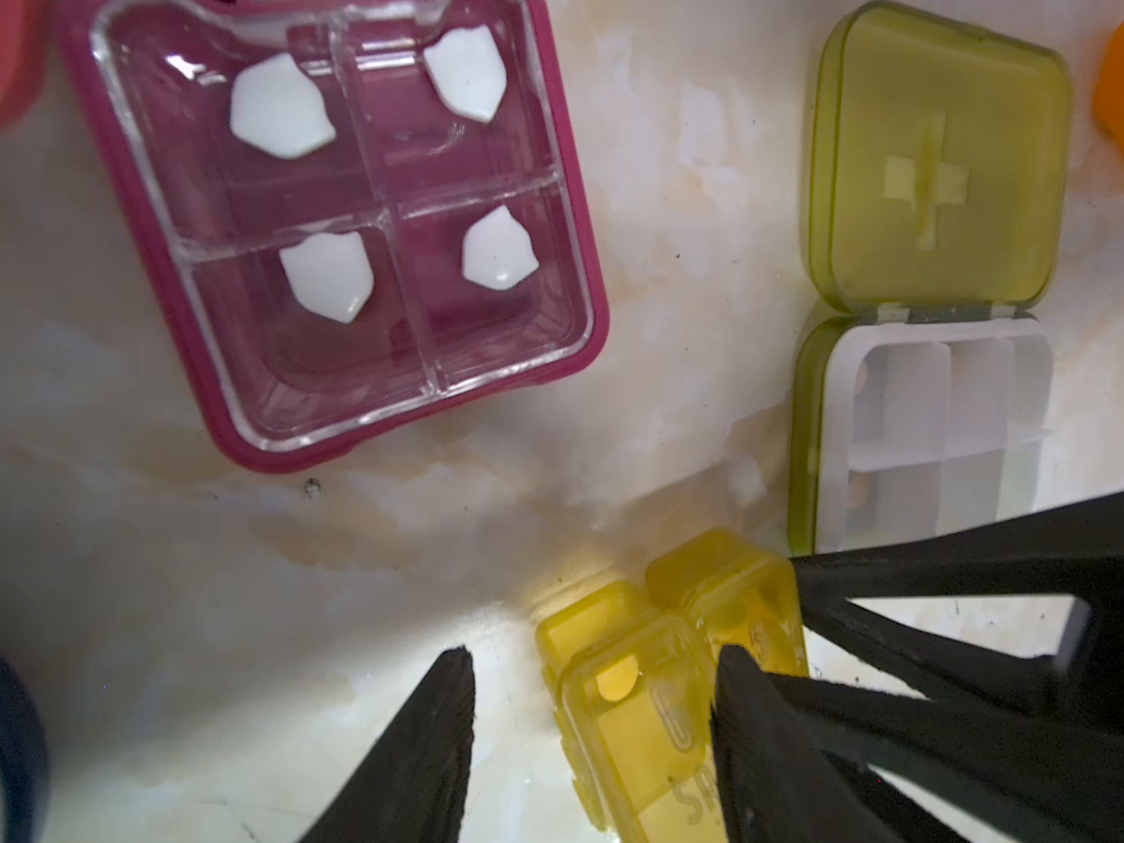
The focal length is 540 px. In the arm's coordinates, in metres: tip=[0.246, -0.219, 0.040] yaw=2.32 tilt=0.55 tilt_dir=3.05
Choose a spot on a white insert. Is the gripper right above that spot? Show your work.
White insert: at (936, 395)
Going straight down, the gripper lands at: (531, 610)
Offset right in the image ≈ 0.113 m
Offset up in the image ≈ 0.041 m
Image right, in the arm's axes = (cos(yaw), sin(yaw)) = (cos(2.32), sin(2.32)) = (-0.681, 0.732)
Image up, in the arm's axes = (-sin(yaw), cos(yaw)) = (-0.732, -0.681)
Move = offset right × image right + offset up × image up = 0.113 × (-0.681, 0.732) + 0.041 × (-0.732, -0.681) = (-0.107, 0.055) m
Target = tip + move = (0.246, -0.219) + (-0.107, 0.055) = (0.139, -0.164) m
Distance to move = √((-0.107)² + 0.055²) = 0.120 m
Lined up (within 0.02 m)? 0.120 ≥ 0.02, so no
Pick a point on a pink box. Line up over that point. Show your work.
Pink box: at (305, 385)
Going straight down, the gripper lands at: (531, 610)
Offset right in the image ≈ -0.042 m
Offset up in the image ≈ 0.052 m
Image right, in the arm's axes = (cos(yaw), sin(yaw)) = (cos(2.32), sin(2.32)) = (-0.681, 0.732)
Image up, in the arm's axes = (-sin(yaw), cos(yaw)) = (-0.732, -0.681)
Move = offset right × image right + offset up × image up = -0.042 × (-0.681, 0.732) + 0.052 × (-0.732, -0.681) = (-0.009, -0.066) m
Target = tip + move = (0.246, -0.219) + (-0.009, -0.066) = (0.237, -0.285) m
Distance to move = √((-0.009)² + (-0.066)²) = 0.067 m
Already lined up (within 0.02 m)? 0.067 ≥ 0.02, so no
